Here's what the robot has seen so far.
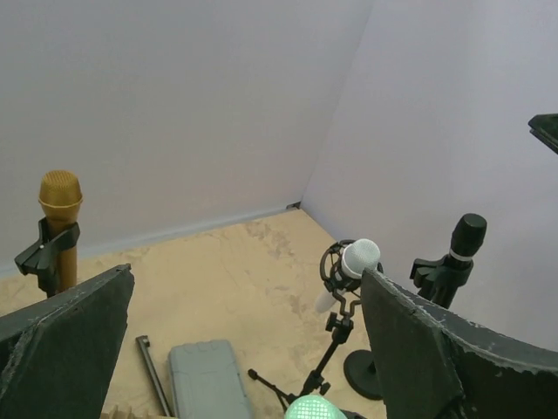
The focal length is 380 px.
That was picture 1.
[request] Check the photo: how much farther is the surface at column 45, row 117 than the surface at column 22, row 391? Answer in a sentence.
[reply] The gap is 57.3 cm.
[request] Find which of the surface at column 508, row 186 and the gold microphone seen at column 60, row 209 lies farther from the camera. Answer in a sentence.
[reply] The surface at column 508, row 186 is further away.
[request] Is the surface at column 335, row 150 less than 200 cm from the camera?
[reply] yes
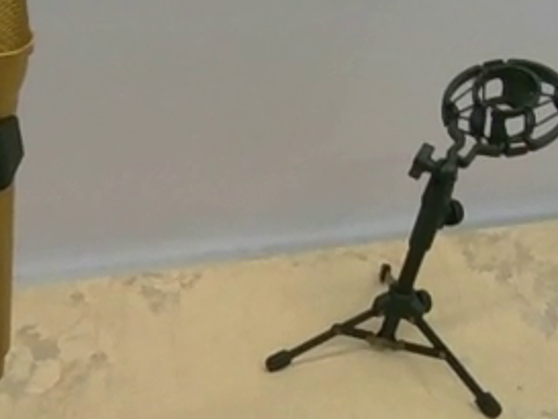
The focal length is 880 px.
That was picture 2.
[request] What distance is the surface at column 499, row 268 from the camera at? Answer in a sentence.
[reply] The depth is 94.0 cm.
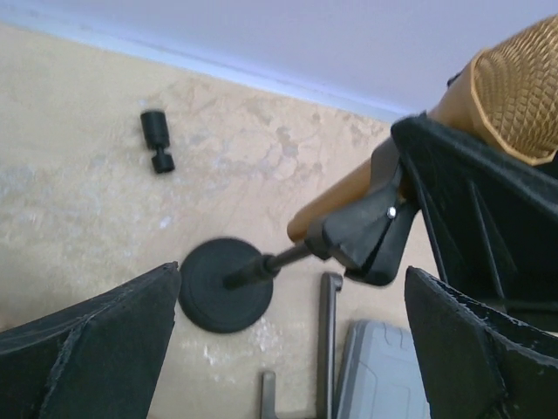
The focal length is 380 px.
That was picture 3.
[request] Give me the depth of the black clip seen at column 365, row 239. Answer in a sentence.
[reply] It's 15.3 cm away.
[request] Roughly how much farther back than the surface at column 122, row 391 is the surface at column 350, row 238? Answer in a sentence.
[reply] The surface at column 350, row 238 is 4.8 cm farther back.
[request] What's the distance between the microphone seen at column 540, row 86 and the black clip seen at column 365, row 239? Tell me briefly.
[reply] Just about 8.1 cm.
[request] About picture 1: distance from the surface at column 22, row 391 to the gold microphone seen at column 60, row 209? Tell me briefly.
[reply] roughly 42.3 cm
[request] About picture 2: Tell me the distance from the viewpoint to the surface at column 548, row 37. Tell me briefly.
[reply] Roughly 91.5 cm.
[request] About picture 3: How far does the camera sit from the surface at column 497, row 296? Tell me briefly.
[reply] Somewhere near 14.7 cm.
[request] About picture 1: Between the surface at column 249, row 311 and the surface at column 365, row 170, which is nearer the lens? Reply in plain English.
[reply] The surface at column 249, row 311, by the look of it.
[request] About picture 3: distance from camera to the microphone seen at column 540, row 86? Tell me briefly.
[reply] 11.2 cm or so.
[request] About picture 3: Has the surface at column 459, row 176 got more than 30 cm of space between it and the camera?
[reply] no
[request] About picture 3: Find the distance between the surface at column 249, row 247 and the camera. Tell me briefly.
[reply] Approximately 44.9 cm.
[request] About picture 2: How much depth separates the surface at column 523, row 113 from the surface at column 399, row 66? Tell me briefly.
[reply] About 12.2 cm.
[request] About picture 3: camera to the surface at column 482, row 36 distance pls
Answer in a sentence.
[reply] The surface at column 482, row 36 sits about 46.4 cm away.
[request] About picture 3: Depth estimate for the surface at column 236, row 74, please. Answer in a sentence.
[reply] It's roughly 52.8 cm from the lens.
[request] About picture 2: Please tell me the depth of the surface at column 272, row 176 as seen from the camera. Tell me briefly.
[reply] 87.3 cm or so.
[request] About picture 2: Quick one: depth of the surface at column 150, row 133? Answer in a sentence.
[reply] The depth is 78.6 cm.
